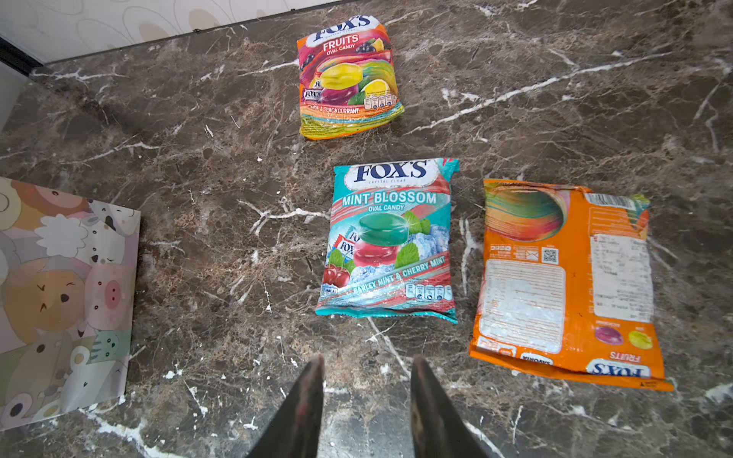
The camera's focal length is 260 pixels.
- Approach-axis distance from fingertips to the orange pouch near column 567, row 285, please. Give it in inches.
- The approach depth from the fingertips to the orange pouch near column 567, row 285 is about 3.7 in.
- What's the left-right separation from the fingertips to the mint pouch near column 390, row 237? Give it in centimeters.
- The lateral move that lines the hand up with the mint pouch near column 390, row 237 is 2.5 cm right.
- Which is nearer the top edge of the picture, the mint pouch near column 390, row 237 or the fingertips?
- The mint pouch near column 390, row 237 is nearer the top of the picture than the fingertips.
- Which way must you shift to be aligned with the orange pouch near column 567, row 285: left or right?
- The side of the gripper that the orange pouch near column 567, row 285 is on is the right.
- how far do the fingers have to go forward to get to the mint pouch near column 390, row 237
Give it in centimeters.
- Looking down the gripper's axis, the fingertips are behind the mint pouch near column 390, row 237 by 14.8 cm.
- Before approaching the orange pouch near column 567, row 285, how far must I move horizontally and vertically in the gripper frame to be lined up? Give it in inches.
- To line the gripper up with the orange pouch near column 567, row 285 in its own frame, it should move 6.2 in right and 1.5 in down.
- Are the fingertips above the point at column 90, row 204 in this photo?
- No.
